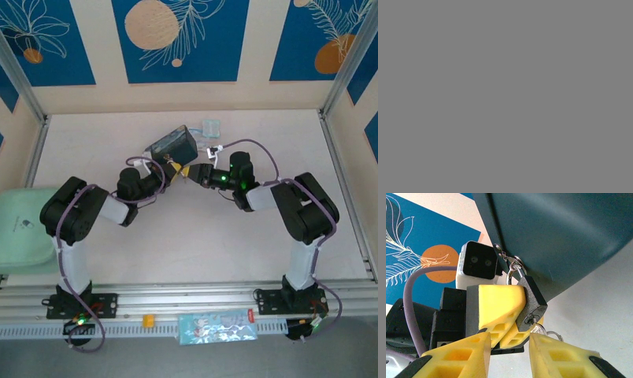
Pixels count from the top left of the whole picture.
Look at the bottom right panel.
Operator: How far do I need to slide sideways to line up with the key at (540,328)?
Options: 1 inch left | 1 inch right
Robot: 1 inch right
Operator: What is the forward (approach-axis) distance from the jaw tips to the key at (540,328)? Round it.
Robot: 1 inch
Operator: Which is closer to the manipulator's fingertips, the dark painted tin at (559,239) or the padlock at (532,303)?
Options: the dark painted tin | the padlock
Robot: the padlock
